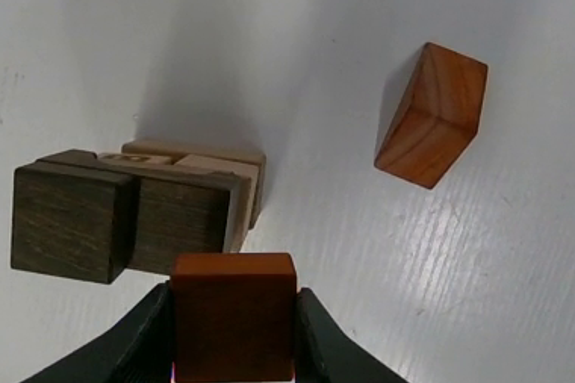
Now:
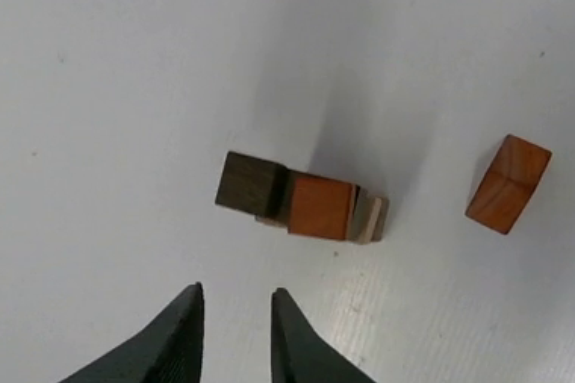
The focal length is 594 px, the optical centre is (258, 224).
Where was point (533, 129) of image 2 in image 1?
[458, 30]
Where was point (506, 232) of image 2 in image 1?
[431, 186]
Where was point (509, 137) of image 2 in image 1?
[428, 46]
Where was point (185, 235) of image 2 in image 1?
out of view
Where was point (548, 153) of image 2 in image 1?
[483, 67]
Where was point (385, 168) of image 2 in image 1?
[253, 108]
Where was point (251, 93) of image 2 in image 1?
[28, 3]
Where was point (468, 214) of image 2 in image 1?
[378, 164]
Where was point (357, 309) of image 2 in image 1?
hidden
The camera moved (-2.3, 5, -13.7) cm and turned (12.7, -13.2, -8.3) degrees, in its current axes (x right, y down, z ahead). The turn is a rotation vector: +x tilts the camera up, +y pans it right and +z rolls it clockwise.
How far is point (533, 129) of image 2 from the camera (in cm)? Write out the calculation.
Same point in image 1: (458, 30)
Lens distortion: small
Without the rotation = (458, 30) rotated by (-12.7, 13.2, 8.3) degrees = (633, 197)
Disparity in x = 633 - 533 = 100 px
Pixels from centre = 633 - 258 = 375 px
Depth = (focal length × move right - pixels from centre × move ahead) / disparity = (594 × (-2.3) - 375 × (-13.7)) / 100 = (-1366.2 - (-5137.5)) / 100 = 3771.3 / 100 = 37.7 cm
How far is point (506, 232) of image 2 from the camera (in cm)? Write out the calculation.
Same point in image 1: (431, 186)
Lens distortion: small
Without the rotation = (431, 186) rotated by (-12.7, 13.2, 8.3) degrees = (592, 361)
Disparity in y = 361 - 232 = 129 px
Pixels from centre = 361 - 224 = 137 px
Depth = (focal length × move down - pixels from centre × move ahead) / disparity = (594 × 5 - 137 × (-13.7)) / 129 = (2970 - (-1876.9)) / 129 = 4846.9 / 129 = 37.6 cm
